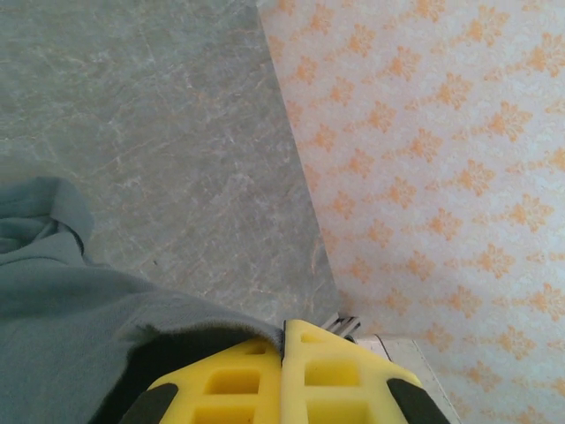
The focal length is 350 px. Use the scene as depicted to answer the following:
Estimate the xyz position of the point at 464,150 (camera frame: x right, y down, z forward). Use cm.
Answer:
(30.2, -10.1, 55.9)

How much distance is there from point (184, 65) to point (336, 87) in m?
0.30

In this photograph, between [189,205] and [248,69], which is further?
[248,69]

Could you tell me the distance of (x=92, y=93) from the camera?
1.325 feet

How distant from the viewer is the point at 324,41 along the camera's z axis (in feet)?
2.18

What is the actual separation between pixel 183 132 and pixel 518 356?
64.9cm

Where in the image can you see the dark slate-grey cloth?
(62, 301)

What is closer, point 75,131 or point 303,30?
point 75,131

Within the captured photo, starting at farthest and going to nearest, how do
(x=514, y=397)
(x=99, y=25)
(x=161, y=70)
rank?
(x=514, y=397), (x=161, y=70), (x=99, y=25)

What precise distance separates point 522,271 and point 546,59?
0.31m

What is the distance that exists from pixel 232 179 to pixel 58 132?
243 millimetres

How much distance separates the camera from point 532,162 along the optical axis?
1.661 feet

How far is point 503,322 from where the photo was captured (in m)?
0.58

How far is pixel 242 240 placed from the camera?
54.2 cm

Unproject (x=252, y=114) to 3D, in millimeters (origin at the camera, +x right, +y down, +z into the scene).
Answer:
(-44, -172, 607)

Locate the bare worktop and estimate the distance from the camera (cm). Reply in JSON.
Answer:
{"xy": [160, 106], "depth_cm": 47.0}

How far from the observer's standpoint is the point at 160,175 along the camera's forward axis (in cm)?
45.3

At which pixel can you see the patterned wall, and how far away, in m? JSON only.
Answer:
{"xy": [441, 177], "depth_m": 0.589}

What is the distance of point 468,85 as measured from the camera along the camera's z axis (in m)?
0.54

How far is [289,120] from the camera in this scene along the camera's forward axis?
0.68m
